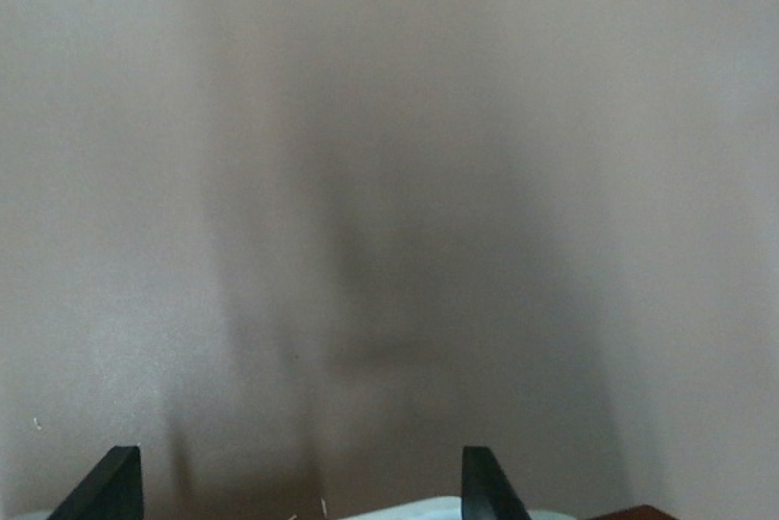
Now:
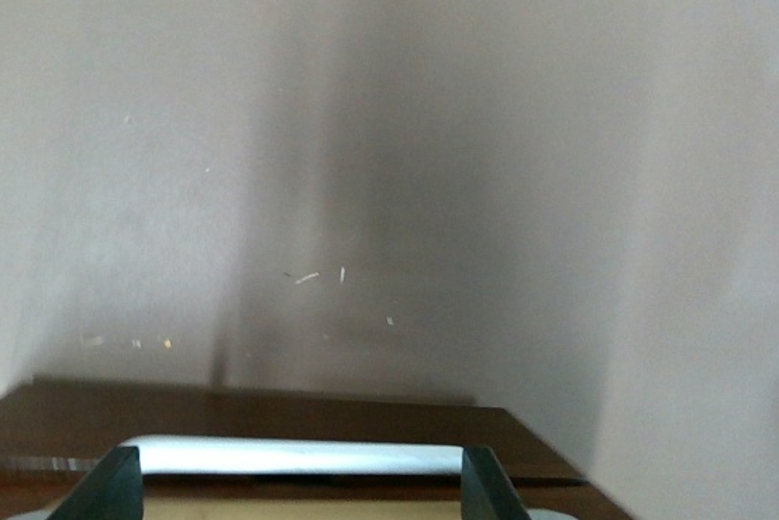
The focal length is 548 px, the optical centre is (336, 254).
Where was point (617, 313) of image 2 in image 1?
[653, 448]
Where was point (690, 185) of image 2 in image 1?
[682, 278]
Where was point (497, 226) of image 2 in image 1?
[480, 398]
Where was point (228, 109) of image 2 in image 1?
[146, 373]
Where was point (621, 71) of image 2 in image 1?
[559, 186]
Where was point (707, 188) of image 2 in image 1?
[702, 275]
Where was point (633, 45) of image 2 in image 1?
[562, 156]
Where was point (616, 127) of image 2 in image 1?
[575, 246]
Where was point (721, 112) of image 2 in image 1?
[685, 190]
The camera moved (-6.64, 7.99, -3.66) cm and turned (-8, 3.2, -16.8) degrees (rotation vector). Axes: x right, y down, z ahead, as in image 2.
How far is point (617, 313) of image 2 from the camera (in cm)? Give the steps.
Same point in image 1: (653, 448)
Lens distortion: small
With the camera's turn undone = (653, 448) rotated by (8, -3.2, 16.8) degrees = (547, 434)
Parallax in y = 434 - 313 = 121 px
Pixels from centre = 434 - 254 = 180 px
Depth = (focal length * move down - pixels from centre * move ahead) / parallax = (548 * 7.99 - 180 * (-3.66)) / 121 = (4378.52 - (-658.8)) / 121 = 5037.32 / 121 = 41.6 cm
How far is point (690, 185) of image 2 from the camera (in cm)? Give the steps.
Same point in image 1: (682, 278)
Lens distortion: small
With the camera's turn undone = (682, 278) rotated by (8, -3.2, 16.8) degrees = (629, 294)
Parallax in y = 294 - 185 = 109 px
Pixels from centre = 294 - 254 = 40 px
Depth = (focal length * move down - pixels from centre * move ahead) / parallax = (548 * 7.99 - 40 * (-3.66)) / 109 = (4378.52 - (-146.4)) / 109 = 4524.92 / 109 = 41.5 cm
